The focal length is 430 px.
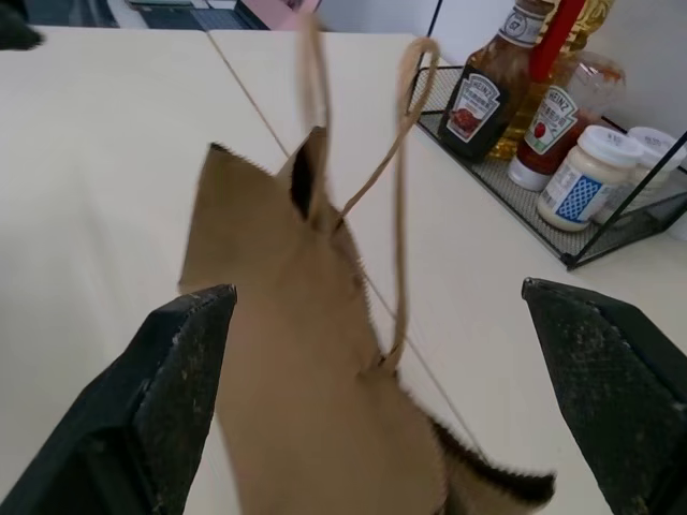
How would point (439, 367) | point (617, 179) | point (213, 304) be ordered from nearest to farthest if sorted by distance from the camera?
1. point (213, 304)
2. point (439, 367)
3. point (617, 179)

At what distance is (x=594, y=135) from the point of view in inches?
16.39

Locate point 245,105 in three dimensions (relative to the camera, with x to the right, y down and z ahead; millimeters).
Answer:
(-114, -184, 515)

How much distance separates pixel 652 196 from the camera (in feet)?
1.52

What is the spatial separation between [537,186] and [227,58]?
1.479 ft

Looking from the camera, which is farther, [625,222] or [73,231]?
[625,222]

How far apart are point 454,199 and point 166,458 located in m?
0.45

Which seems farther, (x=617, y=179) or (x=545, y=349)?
(x=617, y=179)

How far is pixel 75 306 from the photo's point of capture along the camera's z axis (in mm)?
285

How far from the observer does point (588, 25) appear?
45.8 cm

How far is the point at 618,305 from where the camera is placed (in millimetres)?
77

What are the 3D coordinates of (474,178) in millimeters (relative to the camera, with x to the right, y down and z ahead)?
(165, -94, 510)

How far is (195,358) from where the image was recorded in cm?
7.7

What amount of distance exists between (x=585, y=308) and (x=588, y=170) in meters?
0.41

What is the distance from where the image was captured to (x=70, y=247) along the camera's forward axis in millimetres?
319

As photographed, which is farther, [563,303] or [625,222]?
[625,222]

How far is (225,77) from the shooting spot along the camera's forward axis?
555 millimetres

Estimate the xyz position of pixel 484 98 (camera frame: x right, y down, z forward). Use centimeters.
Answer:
(16.7, -18.0, 48.0)

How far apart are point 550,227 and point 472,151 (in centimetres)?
12.8

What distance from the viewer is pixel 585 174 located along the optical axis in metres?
0.42

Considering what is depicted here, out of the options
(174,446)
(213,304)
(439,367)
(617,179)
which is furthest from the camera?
(617,179)

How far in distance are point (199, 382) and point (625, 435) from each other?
7.3cm

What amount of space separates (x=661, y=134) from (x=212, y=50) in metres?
0.57
